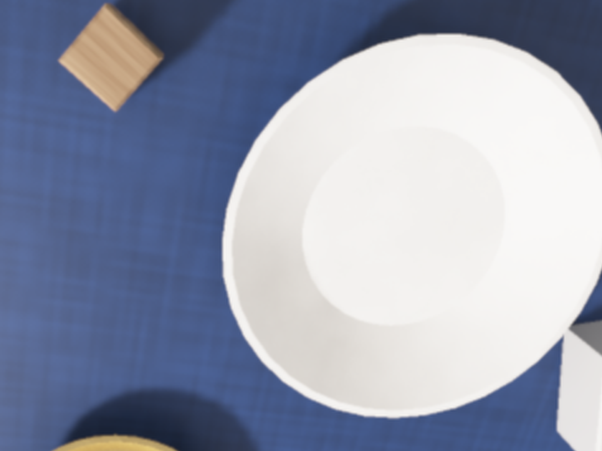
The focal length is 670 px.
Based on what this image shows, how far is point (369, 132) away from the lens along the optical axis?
0.249m

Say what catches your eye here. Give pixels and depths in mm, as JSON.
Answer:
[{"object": "plate", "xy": [419, 225], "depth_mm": 264}, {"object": "block", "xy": [111, 56], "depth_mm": 208}]

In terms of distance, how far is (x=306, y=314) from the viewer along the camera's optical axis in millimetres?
261

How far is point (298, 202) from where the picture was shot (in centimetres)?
25.0

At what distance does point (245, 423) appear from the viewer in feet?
0.926

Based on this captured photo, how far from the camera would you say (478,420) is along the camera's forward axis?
0.993ft

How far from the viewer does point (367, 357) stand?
0.270m

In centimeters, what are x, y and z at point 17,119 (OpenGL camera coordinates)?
(-9.9, 3.7, -23.0)

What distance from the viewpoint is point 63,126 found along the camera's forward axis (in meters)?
0.233

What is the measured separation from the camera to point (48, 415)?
265mm

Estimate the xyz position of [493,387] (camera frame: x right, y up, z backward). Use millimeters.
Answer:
(77, -66, -270)
